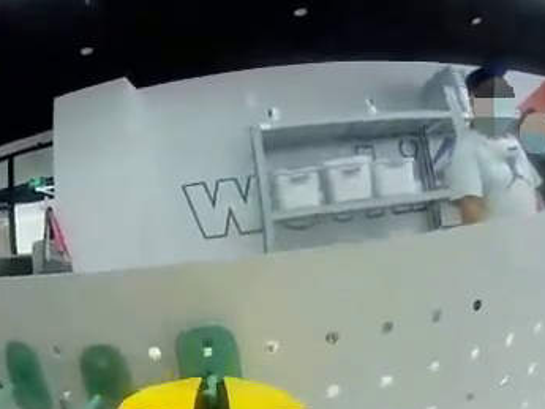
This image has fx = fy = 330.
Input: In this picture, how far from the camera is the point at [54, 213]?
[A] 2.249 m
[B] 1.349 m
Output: A
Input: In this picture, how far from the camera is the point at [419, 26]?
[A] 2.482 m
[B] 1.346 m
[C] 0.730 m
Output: A
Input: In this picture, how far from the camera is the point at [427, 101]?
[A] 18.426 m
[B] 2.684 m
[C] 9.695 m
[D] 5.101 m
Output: B
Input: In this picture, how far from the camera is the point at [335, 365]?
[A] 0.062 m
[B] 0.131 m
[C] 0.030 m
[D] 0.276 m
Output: B
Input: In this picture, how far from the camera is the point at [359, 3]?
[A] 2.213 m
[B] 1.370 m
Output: A
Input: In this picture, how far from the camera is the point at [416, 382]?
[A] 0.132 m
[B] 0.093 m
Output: A
